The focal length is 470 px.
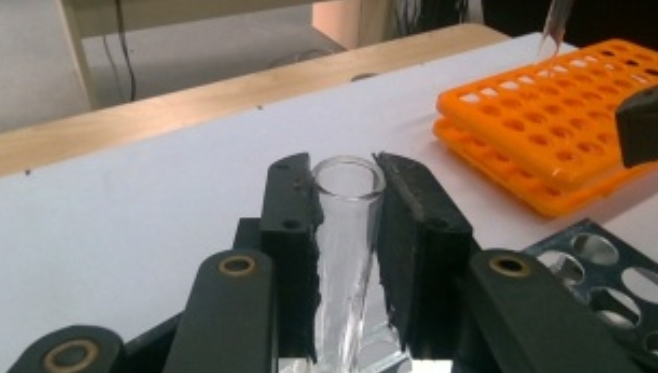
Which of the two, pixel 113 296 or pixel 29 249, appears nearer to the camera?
pixel 113 296

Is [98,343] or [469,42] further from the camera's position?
[469,42]

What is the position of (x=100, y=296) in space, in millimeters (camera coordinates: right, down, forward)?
(-132, 64, 260)

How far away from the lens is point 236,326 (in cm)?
6.1

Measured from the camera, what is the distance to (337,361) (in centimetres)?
11.8

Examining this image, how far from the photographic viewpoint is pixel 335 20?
7.025 ft

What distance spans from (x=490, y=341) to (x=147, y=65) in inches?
84.87

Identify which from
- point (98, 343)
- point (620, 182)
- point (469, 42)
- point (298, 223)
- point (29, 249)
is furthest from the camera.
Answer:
point (469, 42)

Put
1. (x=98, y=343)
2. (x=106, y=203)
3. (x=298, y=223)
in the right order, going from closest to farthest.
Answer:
1. (x=98, y=343)
2. (x=298, y=223)
3. (x=106, y=203)

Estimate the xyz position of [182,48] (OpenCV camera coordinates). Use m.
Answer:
(-0.685, -0.643, 2.134)

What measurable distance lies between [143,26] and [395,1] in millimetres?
925

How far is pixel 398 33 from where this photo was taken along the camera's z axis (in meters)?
1.86

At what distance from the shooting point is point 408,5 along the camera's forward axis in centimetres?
179.1

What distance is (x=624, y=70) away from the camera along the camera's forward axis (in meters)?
0.42

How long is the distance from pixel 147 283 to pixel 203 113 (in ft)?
0.76

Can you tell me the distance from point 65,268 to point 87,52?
154.4 centimetres

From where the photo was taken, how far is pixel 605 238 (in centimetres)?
22.0

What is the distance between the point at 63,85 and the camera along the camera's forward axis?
71.98 inches

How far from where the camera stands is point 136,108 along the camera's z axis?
0.46 metres

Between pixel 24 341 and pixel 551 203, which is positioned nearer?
pixel 24 341

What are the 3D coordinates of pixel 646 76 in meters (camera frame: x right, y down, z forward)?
(0.268, -0.093, 0.415)

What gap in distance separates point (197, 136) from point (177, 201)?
82 millimetres

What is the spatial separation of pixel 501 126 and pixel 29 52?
7.680 feet
